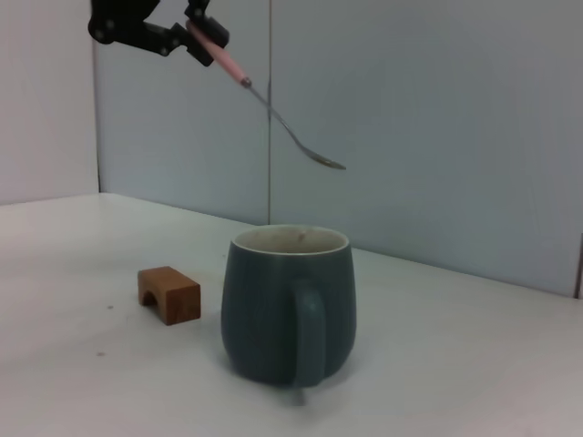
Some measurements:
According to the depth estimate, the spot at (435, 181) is 58.5 cm from the camera.
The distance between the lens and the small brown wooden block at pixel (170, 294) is 43.1 cm.
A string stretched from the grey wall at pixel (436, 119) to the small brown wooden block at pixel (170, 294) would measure 32.3 cm.
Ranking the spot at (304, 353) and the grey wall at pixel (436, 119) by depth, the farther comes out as the grey wall at pixel (436, 119).
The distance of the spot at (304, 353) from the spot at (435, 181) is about 33.3 cm.
